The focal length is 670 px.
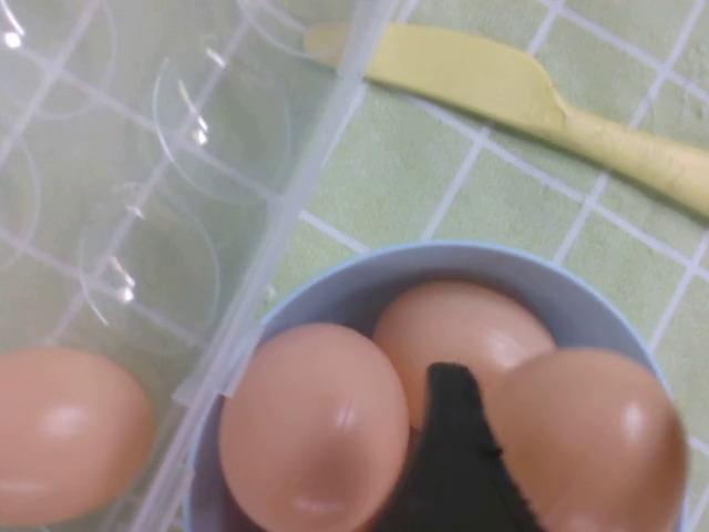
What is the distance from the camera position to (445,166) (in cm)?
21.8

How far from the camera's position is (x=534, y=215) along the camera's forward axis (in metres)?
0.22

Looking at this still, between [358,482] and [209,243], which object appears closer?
[358,482]

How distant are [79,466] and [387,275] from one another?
0.291 feet

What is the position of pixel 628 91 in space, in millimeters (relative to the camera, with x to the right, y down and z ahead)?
(89, -60, 223)

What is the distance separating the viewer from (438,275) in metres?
0.18

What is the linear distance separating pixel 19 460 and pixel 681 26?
0.23 meters

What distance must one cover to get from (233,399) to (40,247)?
91mm

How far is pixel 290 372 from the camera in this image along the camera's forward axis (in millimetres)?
148

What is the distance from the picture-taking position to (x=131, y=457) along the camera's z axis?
17.6 centimetres

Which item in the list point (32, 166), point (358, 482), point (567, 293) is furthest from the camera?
point (32, 166)

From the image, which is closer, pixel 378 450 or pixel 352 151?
pixel 378 450

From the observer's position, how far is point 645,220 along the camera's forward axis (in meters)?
0.22

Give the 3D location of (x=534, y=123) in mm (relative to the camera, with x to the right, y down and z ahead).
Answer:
(57, -48, 217)

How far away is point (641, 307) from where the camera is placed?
221 millimetres

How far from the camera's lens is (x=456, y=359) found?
165 mm

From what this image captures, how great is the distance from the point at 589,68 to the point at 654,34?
0.97 inches
